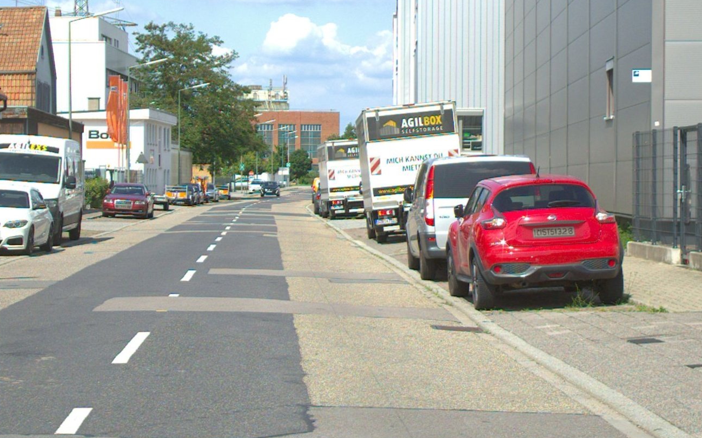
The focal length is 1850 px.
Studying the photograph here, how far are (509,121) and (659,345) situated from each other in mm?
61066

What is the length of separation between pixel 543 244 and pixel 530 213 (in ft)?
1.54

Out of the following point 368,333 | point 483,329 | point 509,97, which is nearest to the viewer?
point 368,333

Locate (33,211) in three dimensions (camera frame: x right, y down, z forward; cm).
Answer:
(-631, -15, 3673)

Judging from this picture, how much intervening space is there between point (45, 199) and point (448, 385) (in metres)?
25.3

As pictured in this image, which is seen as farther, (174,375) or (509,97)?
(509,97)

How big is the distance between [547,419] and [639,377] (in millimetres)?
2552

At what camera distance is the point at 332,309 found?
21098 millimetres

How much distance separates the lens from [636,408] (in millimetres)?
12523

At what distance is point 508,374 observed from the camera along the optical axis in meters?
14.9

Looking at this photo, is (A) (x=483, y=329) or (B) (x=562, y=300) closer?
(A) (x=483, y=329)

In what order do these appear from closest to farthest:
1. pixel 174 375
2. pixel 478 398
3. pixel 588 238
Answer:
pixel 478 398
pixel 174 375
pixel 588 238

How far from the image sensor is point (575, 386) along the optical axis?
46.6ft

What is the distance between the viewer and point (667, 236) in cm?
3061

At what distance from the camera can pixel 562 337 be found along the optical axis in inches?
715

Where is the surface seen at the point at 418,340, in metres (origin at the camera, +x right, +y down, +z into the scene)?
(0.65, 1.16, 17.89)

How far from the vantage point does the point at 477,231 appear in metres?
23.1

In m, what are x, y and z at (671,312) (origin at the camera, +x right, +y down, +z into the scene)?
(3.42, 0.99, 19.95)

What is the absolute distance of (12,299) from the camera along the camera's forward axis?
2252 cm

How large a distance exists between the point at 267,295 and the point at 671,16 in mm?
11778

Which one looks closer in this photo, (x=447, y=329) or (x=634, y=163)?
(x=447, y=329)

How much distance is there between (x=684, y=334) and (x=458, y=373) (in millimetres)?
3503

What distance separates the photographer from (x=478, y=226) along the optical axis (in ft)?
75.9
